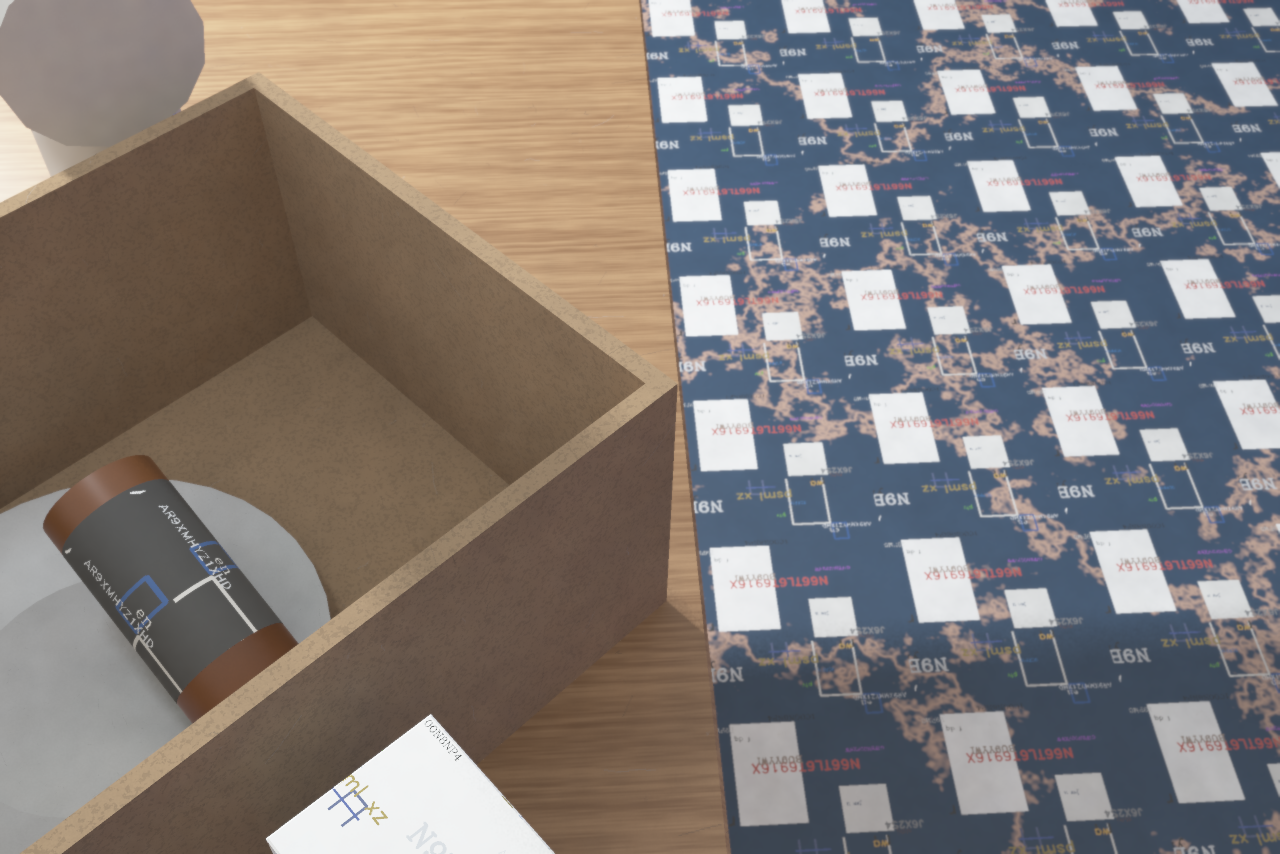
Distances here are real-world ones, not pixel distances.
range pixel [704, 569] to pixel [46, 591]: 88 centimetres
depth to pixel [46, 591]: 68 centimetres
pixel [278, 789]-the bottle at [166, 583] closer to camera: Pixel [278, 789]
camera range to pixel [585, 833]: 61 centimetres
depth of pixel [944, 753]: 134 centimetres
